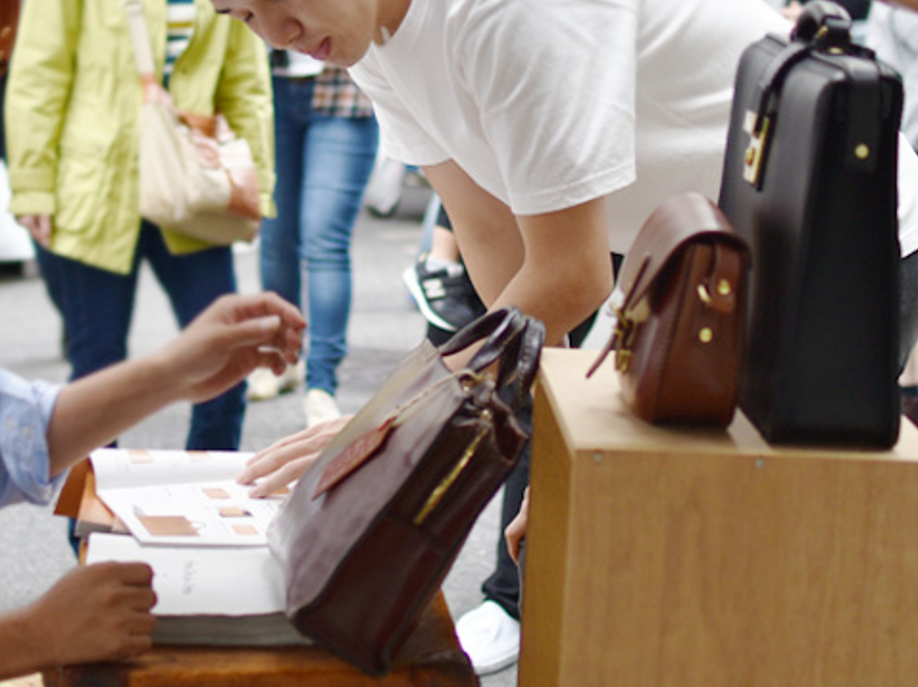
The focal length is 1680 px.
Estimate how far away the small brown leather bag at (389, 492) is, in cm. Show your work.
Edges: (512, 309), (304, 638)
Real size ≈ 38.3 cm
Size in the image = √((512 − 304)² + (638 − 309)²) = 389 px
Distance = focal length × real size ÷ size in the image = 1680 × 38.3 ÷ 389 = 165.4 cm
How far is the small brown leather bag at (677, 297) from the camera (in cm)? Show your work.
Edges: (717, 206), (646, 422)
Real size ≈ 22.6 cm
Size in the image = √((717 − 646)² + (422 − 206)²) = 227 px
Distance = focal length × real size ÷ size in the image = 1680 × 22.6 ÷ 227 = 167.3 cm
